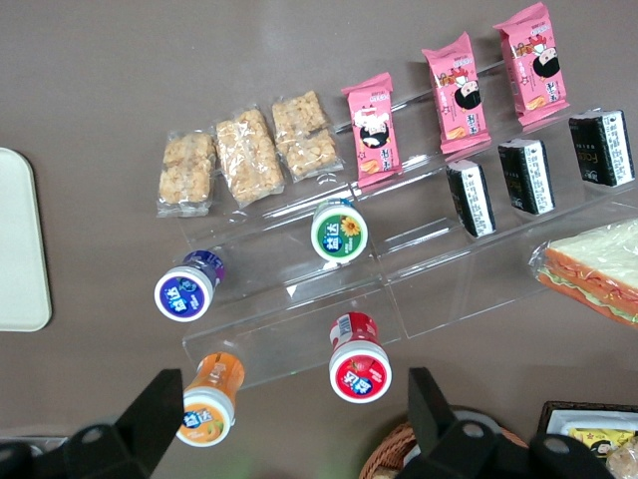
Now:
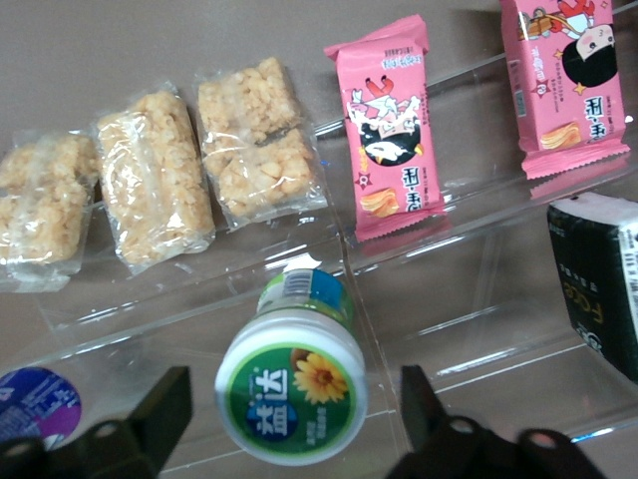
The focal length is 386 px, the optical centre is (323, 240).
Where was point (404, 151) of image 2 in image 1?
[381, 141]
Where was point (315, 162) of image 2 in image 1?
[336, 146]
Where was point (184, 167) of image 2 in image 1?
[269, 150]
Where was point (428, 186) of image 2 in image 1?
[393, 157]
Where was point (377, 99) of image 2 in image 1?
[368, 116]
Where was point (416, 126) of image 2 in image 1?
[386, 128]
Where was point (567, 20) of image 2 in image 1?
[456, 78]
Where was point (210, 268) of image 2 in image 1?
[275, 207]
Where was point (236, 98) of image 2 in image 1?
[294, 113]
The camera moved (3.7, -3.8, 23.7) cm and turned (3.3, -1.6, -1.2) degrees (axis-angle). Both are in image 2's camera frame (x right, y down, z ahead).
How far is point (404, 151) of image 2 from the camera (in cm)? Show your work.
In image 1: (381, 141)
Lens distortion: small
Corrected for the turn = (381, 141) rotated by (-3.3, 1.6, 1.2) degrees = (393, 165)
Parallax in y = 165 - 151 = 14 px
Pixels from centre = 165 - 240 = -75 px
Depth = (focal length * move down - pixels from centre * move ahead) / parallax = (386 * (-3.8) - (-75) * 23.7) / 14 = (-1466.8 - (-1777.5)) / 14 = 310.7 / 14 = 22.2 cm
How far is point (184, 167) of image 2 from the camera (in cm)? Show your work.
In image 1: (269, 150)
Lens distortion: small
Corrected for the turn = (269, 150) rotated by (-3.3, 1.6, 1.2) degrees = (282, 172)
Parallax in x = 282 - 184 = 98 px
Pixels from centre = 282 - 323 = -41 px
Depth = (focal length * move right - pixels from centre * move ahead) / parallax = (386 * 3.7 - (-41) * 23.7) / 98 = (1428.2 - (-971.7)) / 98 = 2399.9 / 98 = 24.5 cm
